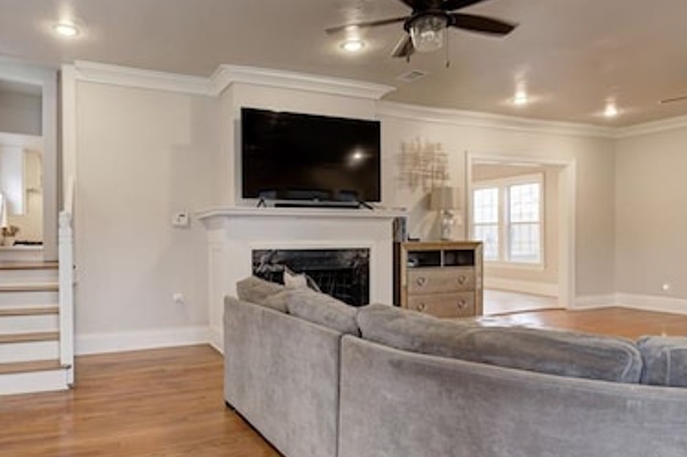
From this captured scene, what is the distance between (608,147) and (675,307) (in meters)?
2.33

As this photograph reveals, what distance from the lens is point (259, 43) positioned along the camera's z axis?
3861 mm

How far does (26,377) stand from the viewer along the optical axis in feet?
9.77

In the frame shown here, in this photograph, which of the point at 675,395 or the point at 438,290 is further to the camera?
the point at 438,290

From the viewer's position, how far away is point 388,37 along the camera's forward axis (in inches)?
153

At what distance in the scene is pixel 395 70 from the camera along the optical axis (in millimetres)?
4703

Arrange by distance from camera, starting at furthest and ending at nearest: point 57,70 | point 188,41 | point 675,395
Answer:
point 57,70 > point 188,41 > point 675,395

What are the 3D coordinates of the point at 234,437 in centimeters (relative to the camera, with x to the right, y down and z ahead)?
(-60, 112, 251)

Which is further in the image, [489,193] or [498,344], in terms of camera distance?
[489,193]

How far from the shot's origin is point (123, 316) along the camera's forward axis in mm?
4233

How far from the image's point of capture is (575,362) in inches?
55.4

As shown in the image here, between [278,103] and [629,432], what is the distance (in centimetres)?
395

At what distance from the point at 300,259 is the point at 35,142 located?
4.77 meters

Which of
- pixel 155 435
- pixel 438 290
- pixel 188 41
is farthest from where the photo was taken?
pixel 438 290

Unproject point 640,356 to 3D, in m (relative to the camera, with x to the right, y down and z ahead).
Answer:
(0.74, 0.33, 1.38)

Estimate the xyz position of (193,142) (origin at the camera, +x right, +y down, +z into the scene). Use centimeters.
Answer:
(-150, -85, 463)

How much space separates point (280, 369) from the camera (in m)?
2.25

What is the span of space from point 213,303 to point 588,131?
5840 millimetres

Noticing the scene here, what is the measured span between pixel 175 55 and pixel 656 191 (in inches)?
260

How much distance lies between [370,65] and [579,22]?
158 cm

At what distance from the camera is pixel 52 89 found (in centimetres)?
487

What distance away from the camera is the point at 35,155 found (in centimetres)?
752

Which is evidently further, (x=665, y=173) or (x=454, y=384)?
(x=665, y=173)
